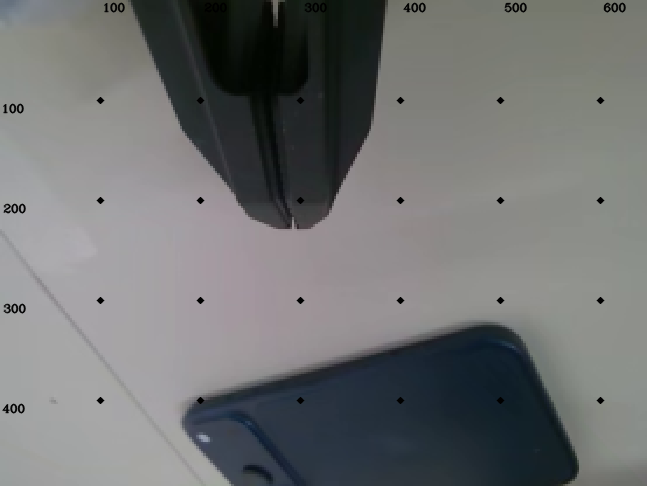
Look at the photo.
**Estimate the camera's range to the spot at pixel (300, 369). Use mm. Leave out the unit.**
215

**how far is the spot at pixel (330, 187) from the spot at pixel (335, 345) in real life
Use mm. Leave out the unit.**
143

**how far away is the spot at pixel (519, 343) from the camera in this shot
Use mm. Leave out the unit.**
174

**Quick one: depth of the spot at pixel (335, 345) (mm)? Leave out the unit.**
202

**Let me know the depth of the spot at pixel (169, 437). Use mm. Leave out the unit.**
267

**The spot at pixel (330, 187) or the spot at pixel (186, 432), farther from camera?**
spot at pixel (186, 432)

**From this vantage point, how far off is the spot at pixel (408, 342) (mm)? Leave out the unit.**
191

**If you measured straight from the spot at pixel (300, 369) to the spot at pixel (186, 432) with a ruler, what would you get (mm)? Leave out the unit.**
90

